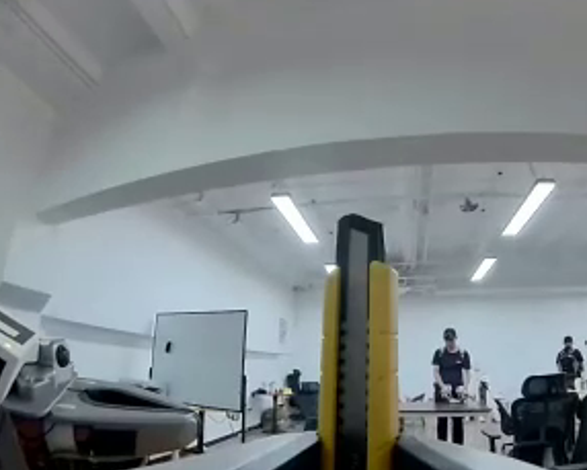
* **the spot at pixel (x=499, y=319) z-depth:** 525 cm
* **the spot at pixel (x=312, y=9) observed depth:** 184 cm
* **the spot at pixel (x=516, y=130) depth from viewpoint:** 110 cm
* **the spot at pixel (x=304, y=306) distance from lens:** 717 cm
